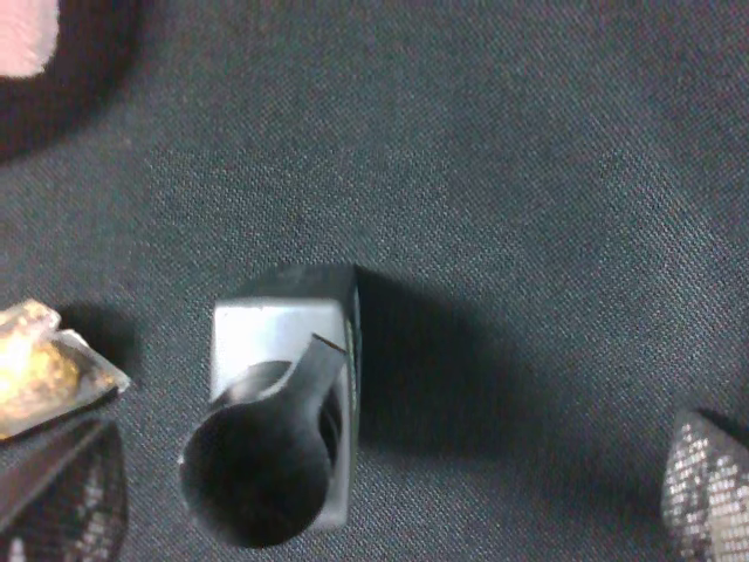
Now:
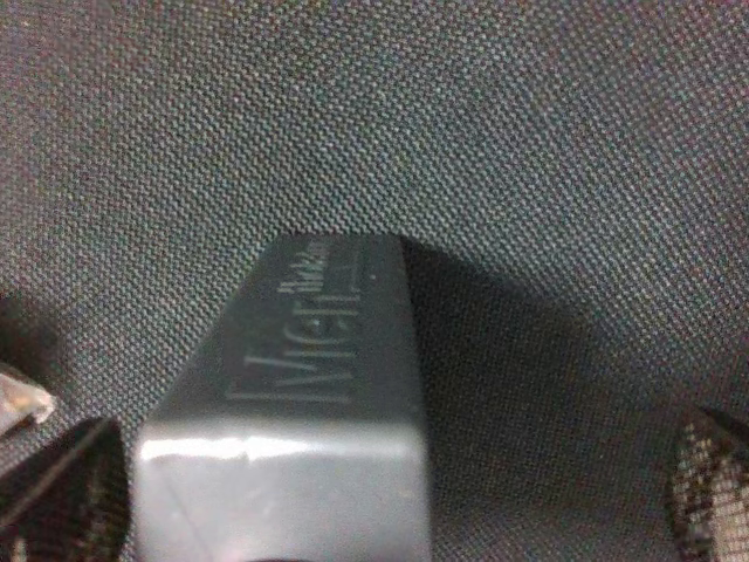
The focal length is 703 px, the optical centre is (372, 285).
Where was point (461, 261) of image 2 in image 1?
[395, 281]
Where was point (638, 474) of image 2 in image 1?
[521, 426]
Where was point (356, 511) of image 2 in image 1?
[310, 337]
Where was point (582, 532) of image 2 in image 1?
[487, 471]
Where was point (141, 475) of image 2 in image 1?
[213, 322]
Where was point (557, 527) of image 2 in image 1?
[469, 467]
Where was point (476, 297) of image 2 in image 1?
[405, 304]
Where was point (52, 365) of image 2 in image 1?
[129, 356]
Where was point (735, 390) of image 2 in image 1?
[578, 364]
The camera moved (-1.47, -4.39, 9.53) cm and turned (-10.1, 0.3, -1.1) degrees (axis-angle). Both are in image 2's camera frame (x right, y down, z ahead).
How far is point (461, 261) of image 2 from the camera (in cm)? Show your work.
Match in image 1: (395, 281)
Lens distortion: small
Without the rotation = (395, 281) rotated by (10.1, -0.3, 1.1) degrees = (393, 156)
Parallax in y = 156 - 261 = -105 px
Pixels from centre = 156 - 285 = -129 px
Depth = (focal length · move down - pixels from centre · move ahead) / parallax = (703 · (-4.39) - (-129) · 9.53) / (-105) = (-3086.17 - (-1229.37)) / (-105) = -1856.8 / (-105) = 17.7 cm
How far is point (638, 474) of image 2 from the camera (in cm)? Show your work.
Match in image 1: (521, 426)
Lens distortion: small
Without the rotation = (521, 426) rotated by (10.1, -0.3, 1.1) degrees = (513, 303)
Parallax in y = 303 - 474 = -171 px
Pixels from centre = 303 - 285 = 18 px
Depth = (focal length · move down - pixels from centre · move ahead) / parallax = (703 · (-4.39) - 18 · 9.53) / (-171) = (-3086.17 - 171.54) / (-171) = -3257.71 / (-171) = 19.1 cm
